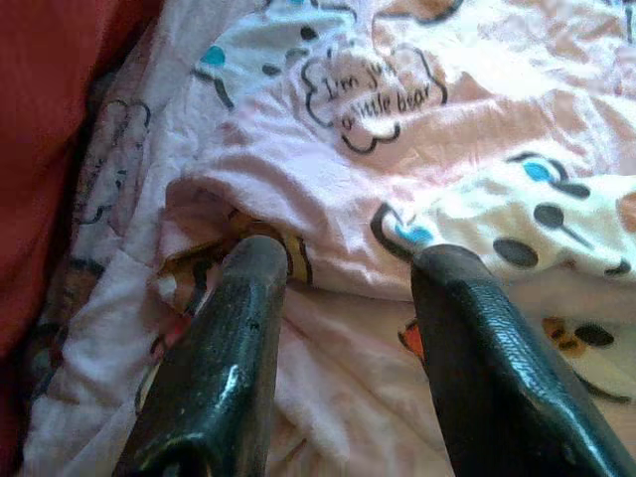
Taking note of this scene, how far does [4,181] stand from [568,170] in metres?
0.39

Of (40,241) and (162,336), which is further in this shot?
(40,241)

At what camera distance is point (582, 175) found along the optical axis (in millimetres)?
280

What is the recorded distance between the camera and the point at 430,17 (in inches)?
17.70

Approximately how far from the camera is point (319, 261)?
0.26 meters

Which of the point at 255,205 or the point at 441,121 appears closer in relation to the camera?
the point at 255,205

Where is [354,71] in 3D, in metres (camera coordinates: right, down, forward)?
(0.034, -0.158, 0.376)

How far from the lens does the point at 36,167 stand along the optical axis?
0.31 meters

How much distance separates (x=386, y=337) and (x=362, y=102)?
0.21 meters

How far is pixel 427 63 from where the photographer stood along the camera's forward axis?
1.288 feet

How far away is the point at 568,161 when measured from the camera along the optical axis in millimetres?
282

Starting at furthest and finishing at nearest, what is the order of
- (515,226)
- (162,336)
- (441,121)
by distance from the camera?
(441,121)
(162,336)
(515,226)

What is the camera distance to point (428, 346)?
0.09 m

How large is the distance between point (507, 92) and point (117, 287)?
380 mm

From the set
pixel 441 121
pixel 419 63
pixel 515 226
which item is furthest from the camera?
pixel 419 63

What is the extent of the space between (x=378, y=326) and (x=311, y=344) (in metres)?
0.05

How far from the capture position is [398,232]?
257mm

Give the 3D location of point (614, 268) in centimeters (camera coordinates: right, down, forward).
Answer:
(16.3, 1.7, 21.7)

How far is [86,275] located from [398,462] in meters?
0.28

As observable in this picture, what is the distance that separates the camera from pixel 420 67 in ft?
1.27

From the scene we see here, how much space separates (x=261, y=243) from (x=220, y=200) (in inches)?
8.53

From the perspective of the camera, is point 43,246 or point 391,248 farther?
point 43,246

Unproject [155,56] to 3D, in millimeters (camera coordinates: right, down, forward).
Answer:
(-176, -197, 431)
